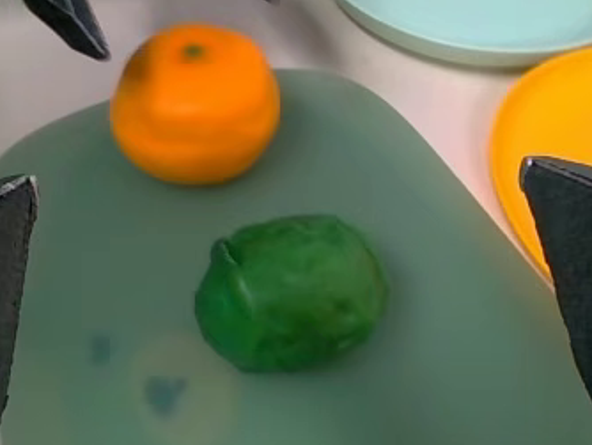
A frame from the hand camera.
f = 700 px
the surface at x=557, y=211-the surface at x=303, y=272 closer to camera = surface at x=557, y=211
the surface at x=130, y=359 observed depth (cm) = 25.7
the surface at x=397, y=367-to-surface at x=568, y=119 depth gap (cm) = 9.0
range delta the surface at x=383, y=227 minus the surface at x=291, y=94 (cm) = -4.8
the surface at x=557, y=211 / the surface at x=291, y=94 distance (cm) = 26.6
